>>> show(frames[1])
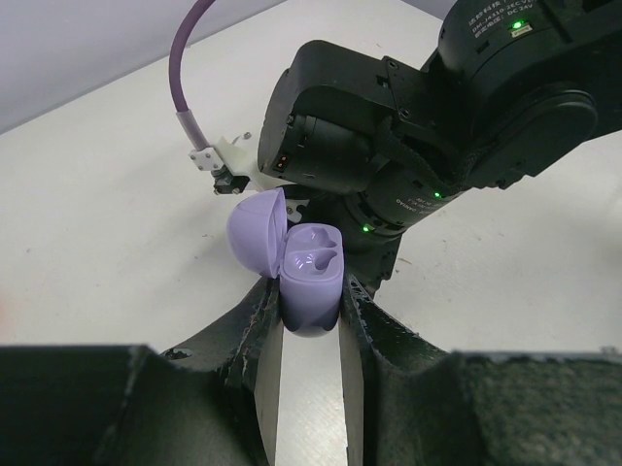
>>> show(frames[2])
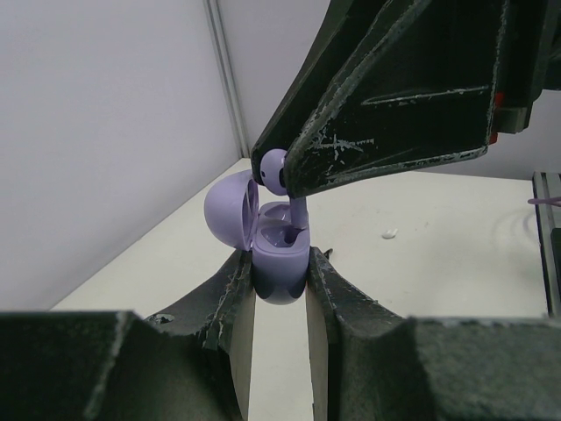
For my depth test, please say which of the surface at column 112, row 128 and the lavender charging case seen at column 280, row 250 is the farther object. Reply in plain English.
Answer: The surface at column 112, row 128 is more distant.
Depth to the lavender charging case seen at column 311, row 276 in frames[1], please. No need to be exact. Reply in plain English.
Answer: I'd say 118 mm.
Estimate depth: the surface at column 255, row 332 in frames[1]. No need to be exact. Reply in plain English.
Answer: It's roughly 89 mm from the lens.
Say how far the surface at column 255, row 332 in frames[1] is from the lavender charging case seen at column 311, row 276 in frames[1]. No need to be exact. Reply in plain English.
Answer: The distance is about 34 mm.
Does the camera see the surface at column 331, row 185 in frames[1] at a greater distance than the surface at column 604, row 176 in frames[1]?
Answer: No
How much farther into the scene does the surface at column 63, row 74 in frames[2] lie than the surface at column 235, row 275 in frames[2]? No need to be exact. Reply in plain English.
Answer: I'd say 458 mm.
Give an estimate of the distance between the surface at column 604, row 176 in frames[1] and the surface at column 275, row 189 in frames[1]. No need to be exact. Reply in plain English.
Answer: approx 562 mm
